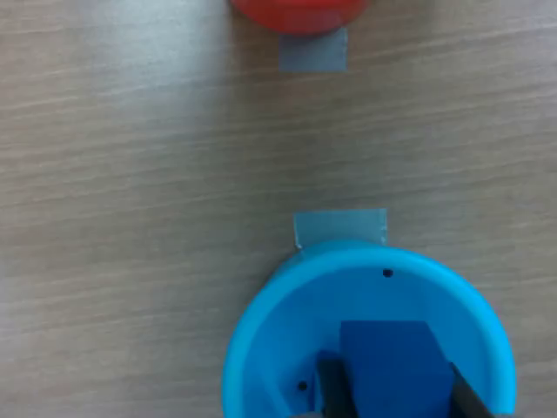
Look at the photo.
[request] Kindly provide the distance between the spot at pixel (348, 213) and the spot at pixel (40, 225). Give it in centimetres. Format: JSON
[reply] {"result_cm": 14.6}
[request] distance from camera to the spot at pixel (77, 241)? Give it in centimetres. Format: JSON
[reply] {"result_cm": 25.4}
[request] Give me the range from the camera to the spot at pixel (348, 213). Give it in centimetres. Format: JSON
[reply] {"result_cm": 25.1}
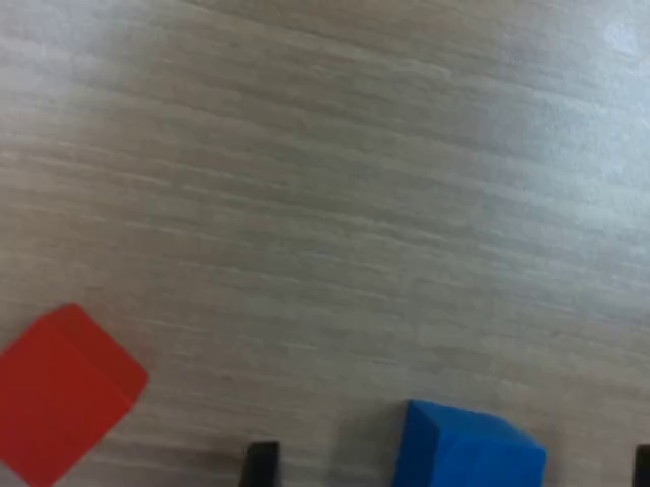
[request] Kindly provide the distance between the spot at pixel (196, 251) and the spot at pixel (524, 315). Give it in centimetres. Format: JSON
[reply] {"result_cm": 8.6}
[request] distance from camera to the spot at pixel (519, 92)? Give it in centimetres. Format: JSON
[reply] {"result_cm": 16.2}
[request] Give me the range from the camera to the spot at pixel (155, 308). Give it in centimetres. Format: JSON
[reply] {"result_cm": 15.0}
